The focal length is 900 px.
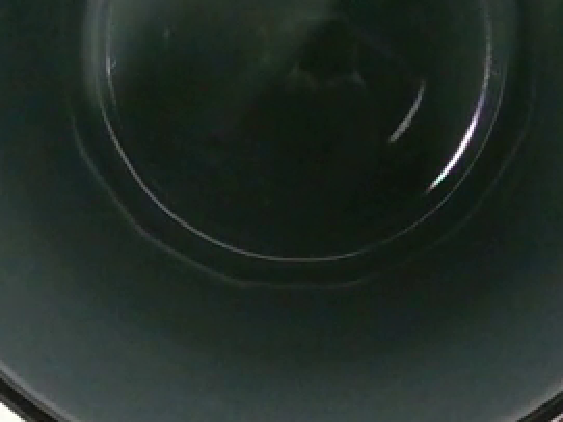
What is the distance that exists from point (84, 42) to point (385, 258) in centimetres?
5.1

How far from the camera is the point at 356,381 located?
104mm

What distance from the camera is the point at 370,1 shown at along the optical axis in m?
0.128

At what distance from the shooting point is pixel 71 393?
9.2 centimetres

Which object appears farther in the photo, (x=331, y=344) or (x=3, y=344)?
(x=331, y=344)

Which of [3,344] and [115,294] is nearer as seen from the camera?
[3,344]

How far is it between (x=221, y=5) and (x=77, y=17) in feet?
0.064

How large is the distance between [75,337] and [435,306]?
0.044 m

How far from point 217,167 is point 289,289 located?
0.021 meters

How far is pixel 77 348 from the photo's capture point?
0.099m

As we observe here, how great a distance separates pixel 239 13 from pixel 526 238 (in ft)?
0.166

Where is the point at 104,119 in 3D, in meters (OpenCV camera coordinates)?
(-0.025, -0.013, 0.129)

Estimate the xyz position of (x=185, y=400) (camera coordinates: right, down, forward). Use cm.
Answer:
(-1.1, 2.1, 10.0)

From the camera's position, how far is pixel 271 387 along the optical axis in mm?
105

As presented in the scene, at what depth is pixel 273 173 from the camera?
0.431 feet

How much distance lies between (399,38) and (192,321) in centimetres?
4.9

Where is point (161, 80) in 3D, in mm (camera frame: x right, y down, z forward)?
(-17, -18, 130)

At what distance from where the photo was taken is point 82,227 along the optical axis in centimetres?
11.7

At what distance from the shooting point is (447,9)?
0.413 ft

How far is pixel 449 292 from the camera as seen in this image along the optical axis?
0.114 metres
